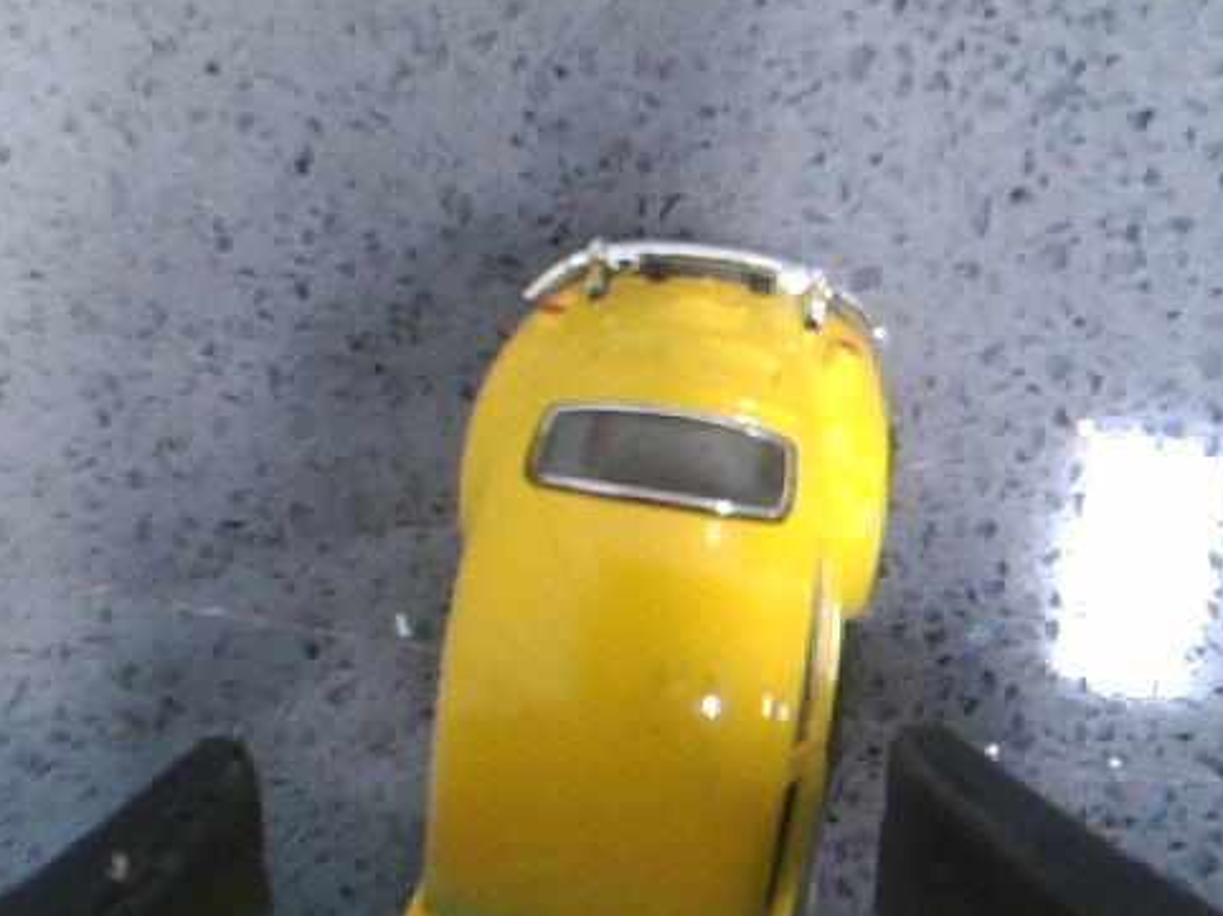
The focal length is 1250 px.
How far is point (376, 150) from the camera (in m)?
0.159
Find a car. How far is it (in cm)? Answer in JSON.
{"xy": [678, 445], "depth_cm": 11.3}
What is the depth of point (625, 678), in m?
0.108
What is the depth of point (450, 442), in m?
0.159
